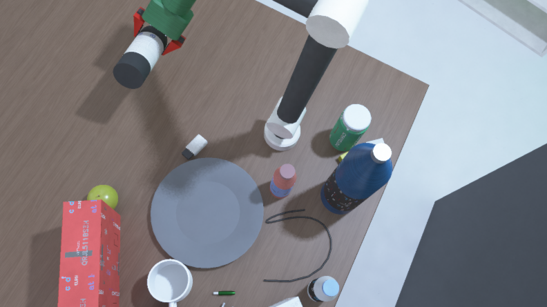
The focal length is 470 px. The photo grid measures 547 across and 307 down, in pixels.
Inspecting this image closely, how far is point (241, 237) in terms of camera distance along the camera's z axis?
0.99m

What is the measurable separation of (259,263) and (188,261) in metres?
0.15

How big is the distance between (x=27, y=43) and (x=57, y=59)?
0.269 feet

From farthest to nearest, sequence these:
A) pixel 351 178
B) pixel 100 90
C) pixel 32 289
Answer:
pixel 100 90, pixel 32 289, pixel 351 178

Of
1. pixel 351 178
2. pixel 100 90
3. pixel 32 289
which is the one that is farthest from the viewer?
pixel 100 90

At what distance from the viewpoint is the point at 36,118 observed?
1.04m

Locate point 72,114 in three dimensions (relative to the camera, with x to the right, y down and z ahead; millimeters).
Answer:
(-452, -87, 1055)

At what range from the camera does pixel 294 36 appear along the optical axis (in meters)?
1.17

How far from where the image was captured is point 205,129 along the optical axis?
107.3cm

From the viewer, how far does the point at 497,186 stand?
1.32m

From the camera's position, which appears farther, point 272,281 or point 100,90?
point 100,90

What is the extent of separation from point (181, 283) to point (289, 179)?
0.31m

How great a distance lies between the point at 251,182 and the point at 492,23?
1635 millimetres

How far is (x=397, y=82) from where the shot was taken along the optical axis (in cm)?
115.8

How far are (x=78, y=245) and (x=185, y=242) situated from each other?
228 mm

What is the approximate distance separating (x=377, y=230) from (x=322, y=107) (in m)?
0.80

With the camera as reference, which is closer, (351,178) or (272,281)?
(351,178)

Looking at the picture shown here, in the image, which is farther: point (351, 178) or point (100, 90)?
point (100, 90)

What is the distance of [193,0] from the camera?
870mm

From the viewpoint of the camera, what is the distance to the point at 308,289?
38.10 inches

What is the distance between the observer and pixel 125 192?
1.01m

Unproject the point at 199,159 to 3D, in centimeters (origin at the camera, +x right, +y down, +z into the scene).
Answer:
(-16.4, 1.2, 103.0)

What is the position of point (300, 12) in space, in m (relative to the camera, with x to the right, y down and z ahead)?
(0.038, -0.196, 0.647)
